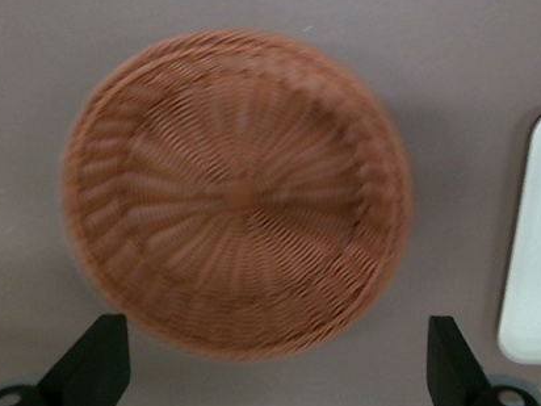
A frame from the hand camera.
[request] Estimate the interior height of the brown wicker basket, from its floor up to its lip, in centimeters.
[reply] Around 4.8 centimeters
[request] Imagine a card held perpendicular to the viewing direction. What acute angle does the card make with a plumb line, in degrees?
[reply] Around 70 degrees
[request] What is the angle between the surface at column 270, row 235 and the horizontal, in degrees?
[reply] Around 1 degree
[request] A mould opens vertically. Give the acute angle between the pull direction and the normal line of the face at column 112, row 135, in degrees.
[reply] Around 58 degrees
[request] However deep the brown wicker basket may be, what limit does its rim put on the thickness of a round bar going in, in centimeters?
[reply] Around 27.3 centimeters
